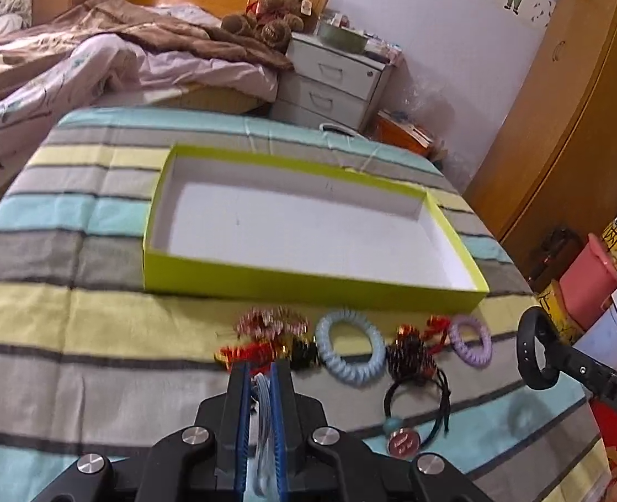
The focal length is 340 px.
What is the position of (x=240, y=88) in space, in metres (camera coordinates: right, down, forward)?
(-0.218, -0.575, 1.075)

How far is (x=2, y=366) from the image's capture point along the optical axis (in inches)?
4.63

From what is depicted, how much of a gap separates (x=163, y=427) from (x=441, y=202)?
44.1cm

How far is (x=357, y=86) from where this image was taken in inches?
48.30

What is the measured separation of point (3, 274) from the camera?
6.11 inches

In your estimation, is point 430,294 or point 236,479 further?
point 430,294

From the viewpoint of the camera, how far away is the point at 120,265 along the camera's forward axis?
201mm

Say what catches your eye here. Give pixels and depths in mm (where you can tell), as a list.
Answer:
- pale blue coil tie (349, 348)
- open yellow-green box (300, 290): 221 mm
- round red pendant (403, 443): 168 mm
- lilac coil tie (470, 348)

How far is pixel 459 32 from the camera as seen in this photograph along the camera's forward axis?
130.8 centimetres

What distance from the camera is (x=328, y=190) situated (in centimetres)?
35.1

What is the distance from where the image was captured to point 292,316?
21.8 cm

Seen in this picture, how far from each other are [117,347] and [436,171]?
0.550m

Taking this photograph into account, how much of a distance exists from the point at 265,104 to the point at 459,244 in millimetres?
1218

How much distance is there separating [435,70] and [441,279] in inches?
61.67

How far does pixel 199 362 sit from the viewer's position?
176 millimetres

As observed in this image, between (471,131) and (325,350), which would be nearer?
(325,350)

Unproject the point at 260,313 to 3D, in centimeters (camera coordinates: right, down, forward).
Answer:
(-2.9, 3.8, 20.3)

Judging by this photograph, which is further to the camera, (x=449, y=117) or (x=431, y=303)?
(x=449, y=117)
